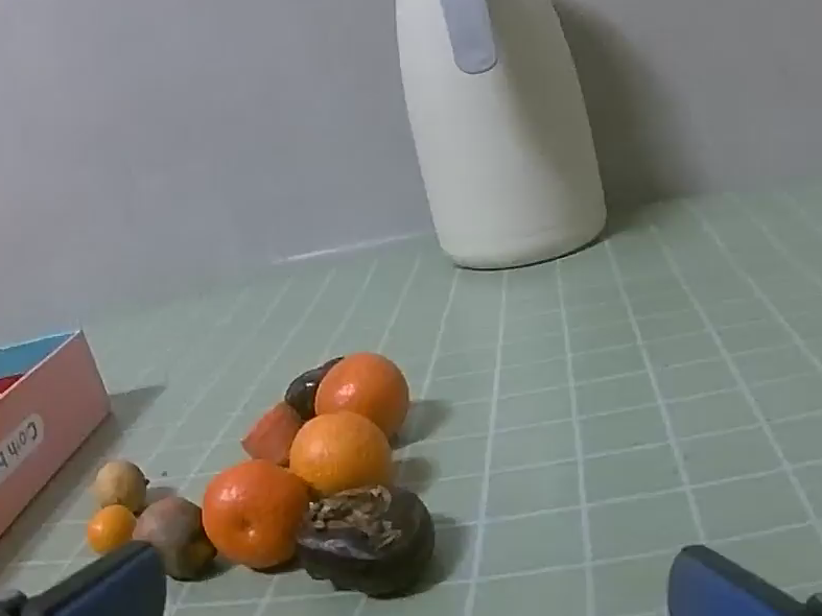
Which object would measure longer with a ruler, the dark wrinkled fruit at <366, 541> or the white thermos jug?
The white thermos jug
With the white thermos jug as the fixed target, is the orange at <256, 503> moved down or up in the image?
Up
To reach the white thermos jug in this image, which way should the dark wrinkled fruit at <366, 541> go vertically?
Up
